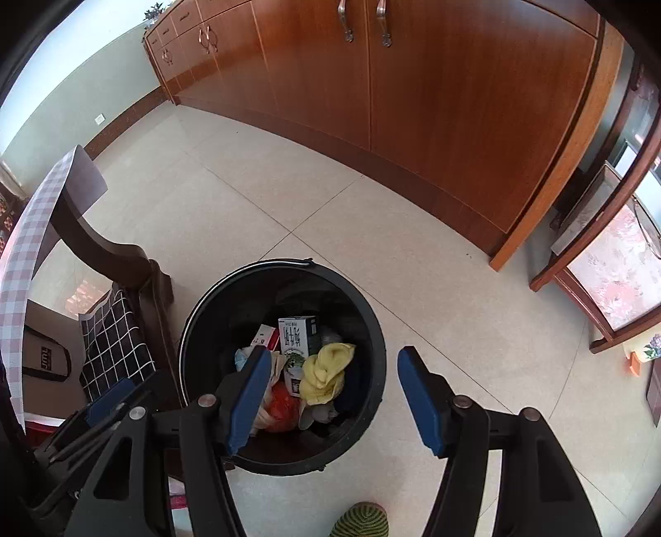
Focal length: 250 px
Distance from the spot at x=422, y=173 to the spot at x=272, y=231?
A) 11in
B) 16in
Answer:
B
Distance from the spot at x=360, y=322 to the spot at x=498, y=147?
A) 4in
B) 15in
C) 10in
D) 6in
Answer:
B
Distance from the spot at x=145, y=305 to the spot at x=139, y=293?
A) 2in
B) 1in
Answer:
A
